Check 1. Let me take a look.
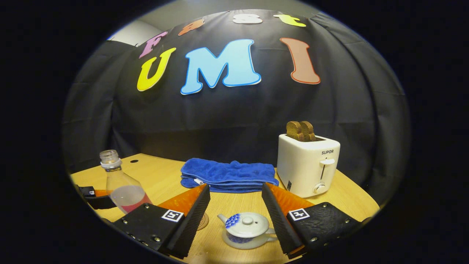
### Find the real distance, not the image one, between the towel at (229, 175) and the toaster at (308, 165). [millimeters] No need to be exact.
232

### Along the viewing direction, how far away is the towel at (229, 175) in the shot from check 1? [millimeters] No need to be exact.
344

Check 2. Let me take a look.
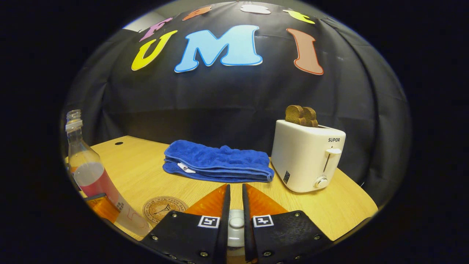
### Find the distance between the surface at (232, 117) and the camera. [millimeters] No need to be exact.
410

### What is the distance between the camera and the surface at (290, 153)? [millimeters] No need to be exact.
236

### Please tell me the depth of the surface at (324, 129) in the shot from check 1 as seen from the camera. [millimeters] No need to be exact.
391

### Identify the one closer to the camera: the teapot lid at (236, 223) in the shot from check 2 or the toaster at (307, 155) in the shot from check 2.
teapot lid

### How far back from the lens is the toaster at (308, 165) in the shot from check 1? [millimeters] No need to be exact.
206

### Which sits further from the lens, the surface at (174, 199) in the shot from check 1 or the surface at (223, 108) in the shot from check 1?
surface at (223, 108) in the shot from check 1

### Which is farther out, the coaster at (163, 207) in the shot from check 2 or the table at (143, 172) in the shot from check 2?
table

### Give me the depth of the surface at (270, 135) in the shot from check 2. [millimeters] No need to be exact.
416

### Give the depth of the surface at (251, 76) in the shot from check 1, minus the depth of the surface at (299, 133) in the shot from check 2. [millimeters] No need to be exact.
190

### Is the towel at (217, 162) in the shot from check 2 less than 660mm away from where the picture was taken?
Yes

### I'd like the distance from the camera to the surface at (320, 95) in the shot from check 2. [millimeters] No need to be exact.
351

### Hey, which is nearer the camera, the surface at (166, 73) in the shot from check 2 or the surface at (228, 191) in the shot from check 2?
surface at (228, 191) in the shot from check 2

